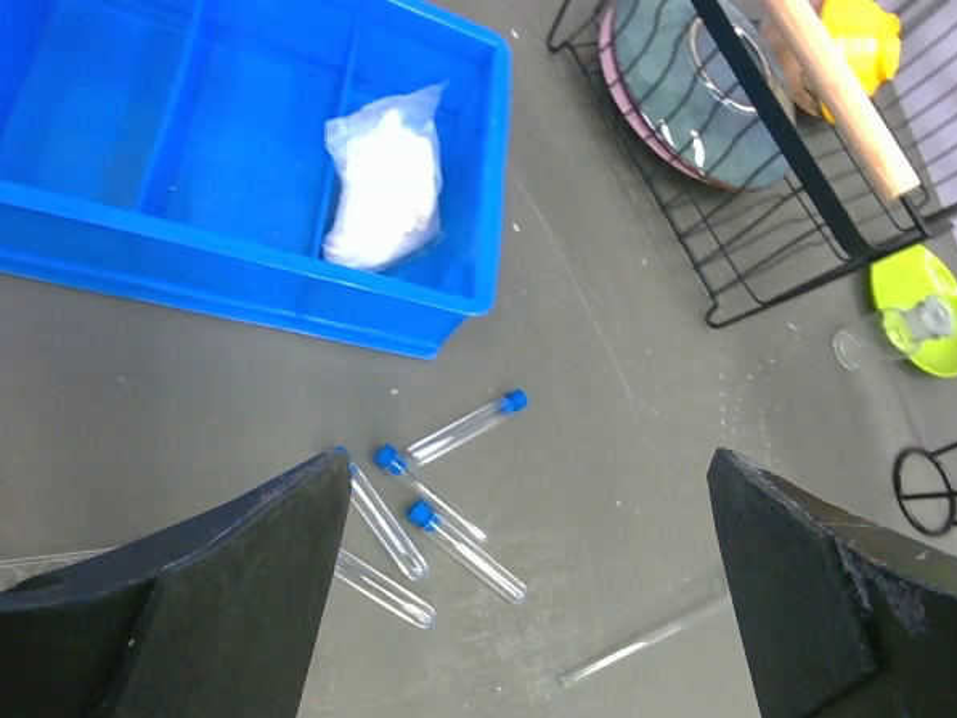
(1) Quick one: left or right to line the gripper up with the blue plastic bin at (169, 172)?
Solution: left
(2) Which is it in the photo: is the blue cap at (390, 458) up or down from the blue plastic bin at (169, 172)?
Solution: down
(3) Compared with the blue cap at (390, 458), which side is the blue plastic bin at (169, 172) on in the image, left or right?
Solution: left
